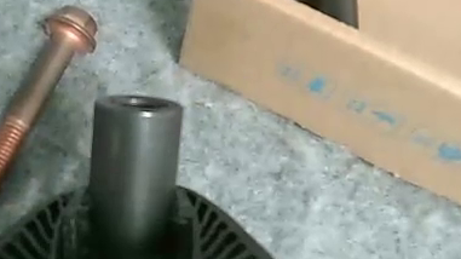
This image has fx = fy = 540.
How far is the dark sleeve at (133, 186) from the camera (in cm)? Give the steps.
Physical size ≈ 1.9 cm
Edge pixels: (90, 183), (174, 189)
Size in the image = √((174 - 90)² + (189 - 183)²) = 84 px
Depth = focal length · physical size / size in the image = 540 · 1.9 / 84 = 12.2 cm
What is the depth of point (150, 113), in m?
0.115
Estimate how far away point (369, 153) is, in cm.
18.3
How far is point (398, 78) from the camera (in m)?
0.151
